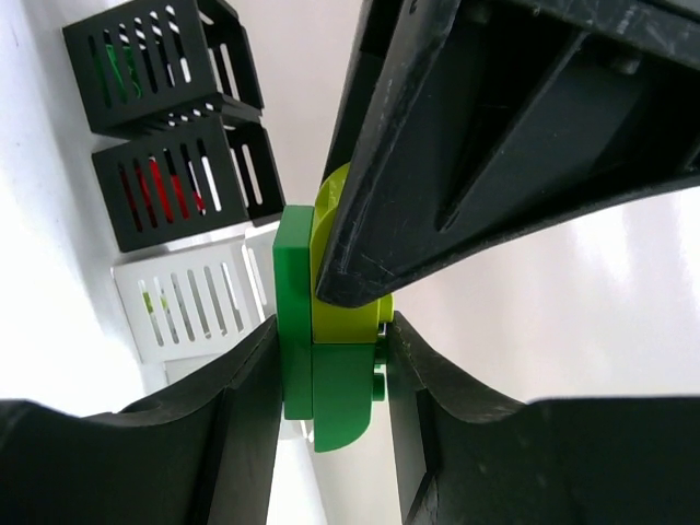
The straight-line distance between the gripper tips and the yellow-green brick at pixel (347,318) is 1in.
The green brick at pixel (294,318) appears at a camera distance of 5in.
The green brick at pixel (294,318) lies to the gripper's left.
